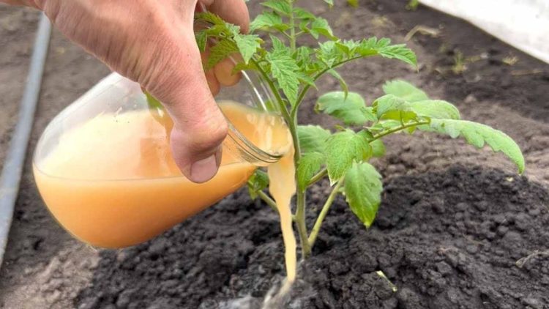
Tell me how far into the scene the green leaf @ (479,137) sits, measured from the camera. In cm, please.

Roughly 50.1 cm.

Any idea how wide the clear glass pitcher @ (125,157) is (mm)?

Best guess: 97 mm.

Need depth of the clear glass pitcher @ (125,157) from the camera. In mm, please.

It's about 505 mm away.

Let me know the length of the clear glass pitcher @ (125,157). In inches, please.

Roughly 5.8 in.

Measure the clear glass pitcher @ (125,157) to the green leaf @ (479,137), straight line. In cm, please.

It comes to 20.0 cm.

